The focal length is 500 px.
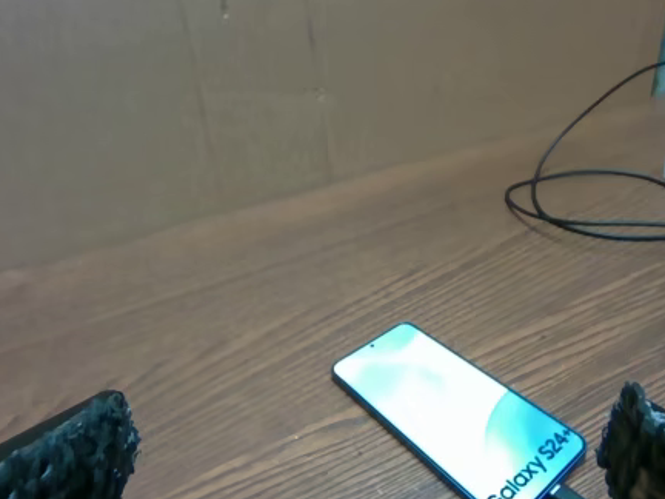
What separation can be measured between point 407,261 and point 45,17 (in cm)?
41.4

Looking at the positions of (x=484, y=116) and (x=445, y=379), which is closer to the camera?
(x=445, y=379)

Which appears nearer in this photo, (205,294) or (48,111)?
(205,294)

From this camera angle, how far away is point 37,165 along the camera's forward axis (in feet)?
1.76

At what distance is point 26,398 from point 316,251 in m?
0.27

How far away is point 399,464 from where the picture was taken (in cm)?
28.6

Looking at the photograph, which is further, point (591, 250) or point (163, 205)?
point (163, 205)

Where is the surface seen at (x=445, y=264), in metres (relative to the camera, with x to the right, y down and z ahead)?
(0.107, 0.014, 0.465)

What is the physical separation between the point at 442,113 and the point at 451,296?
0.39 m

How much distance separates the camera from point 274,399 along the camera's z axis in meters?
0.34

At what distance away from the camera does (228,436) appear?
322 mm

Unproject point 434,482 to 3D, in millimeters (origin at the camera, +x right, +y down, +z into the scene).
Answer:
(57, 129, 272)

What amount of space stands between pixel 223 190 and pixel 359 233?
192mm

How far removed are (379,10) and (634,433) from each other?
2.074 ft

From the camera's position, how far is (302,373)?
363 millimetres

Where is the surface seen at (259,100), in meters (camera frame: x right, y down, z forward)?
(-0.086, -0.177, 0.605)

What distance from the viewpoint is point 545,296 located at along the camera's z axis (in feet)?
1.32

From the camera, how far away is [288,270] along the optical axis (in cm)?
49.3

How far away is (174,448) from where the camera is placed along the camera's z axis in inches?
12.60

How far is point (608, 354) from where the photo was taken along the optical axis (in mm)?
335

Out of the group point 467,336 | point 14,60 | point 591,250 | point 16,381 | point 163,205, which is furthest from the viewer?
point 163,205

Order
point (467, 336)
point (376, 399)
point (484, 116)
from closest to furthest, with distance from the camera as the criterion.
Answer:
point (376, 399) → point (467, 336) → point (484, 116)

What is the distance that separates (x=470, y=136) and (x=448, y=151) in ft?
0.15
